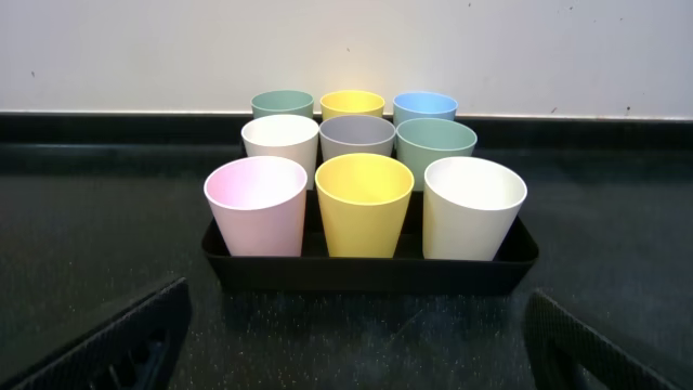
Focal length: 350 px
The black tray at (311, 272), compared to the white cup at (474, 191), appears on the left side in the image.
The black tray at (311, 272) is the target; the vertical direction the yellow cup at (364, 182) needs to travel in the image is down.
Which way the white cup at (474, 191) moves to reach the pink cup at (253, 185), left or right in the image: left.
the on-screen vertical direction for getting the pink cup at (253, 185) to the black tray at (311, 272) is down
Left/right direction to push the yellow cup at (364, 182) to the pink cup at (253, 185): left.
The black tray at (311, 272) is the target; the vertical direction the white cup at (474, 191) needs to travel in the image is down.
